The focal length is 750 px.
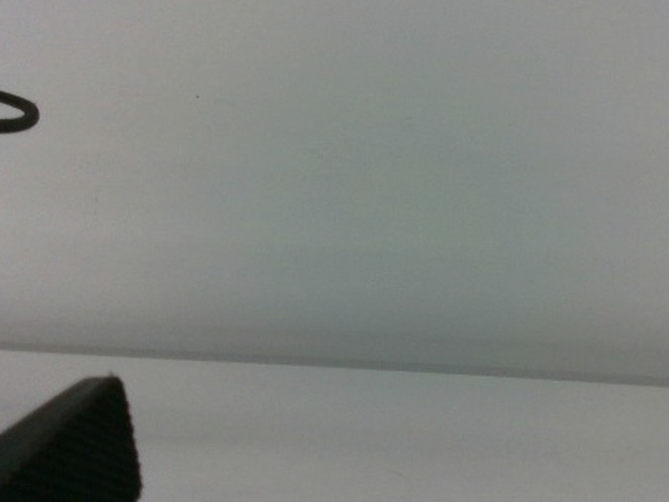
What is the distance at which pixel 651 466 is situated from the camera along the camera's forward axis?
51.4cm

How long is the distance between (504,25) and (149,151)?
32.2 centimetres

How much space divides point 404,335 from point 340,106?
220 millimetres

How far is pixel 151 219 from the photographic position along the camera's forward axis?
2.262 feet

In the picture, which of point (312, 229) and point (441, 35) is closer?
point (441, 35)

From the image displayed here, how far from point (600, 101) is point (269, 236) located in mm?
313

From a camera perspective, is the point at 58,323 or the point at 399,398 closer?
the point at 399,398

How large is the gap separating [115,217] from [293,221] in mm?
159

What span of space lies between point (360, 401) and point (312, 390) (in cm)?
4.3

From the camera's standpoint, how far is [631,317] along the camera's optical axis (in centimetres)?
67.3

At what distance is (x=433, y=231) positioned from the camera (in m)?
0.668

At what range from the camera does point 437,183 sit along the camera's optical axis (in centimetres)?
65.4

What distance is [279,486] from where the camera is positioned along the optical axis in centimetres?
48.4

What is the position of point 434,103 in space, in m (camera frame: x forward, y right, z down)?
(0.633, 0.085, -0.126)

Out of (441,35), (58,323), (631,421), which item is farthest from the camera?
(58,323)

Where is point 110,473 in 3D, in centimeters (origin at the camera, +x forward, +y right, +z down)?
(11.5, -3.3, 3.3)

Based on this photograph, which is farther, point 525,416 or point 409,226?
point 409,226

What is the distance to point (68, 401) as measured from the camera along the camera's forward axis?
0.364 feet

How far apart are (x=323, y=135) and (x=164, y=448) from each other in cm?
28.5

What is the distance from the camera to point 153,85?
651 millimetres

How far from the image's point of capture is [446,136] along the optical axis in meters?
0.641

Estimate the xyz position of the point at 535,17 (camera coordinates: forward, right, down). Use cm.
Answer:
(60.1, 16.5, -19.2)

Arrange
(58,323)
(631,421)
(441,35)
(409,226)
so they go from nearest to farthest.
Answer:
1. (631,421)
2. (441,35)
3. (409,226)
4. (58,323)
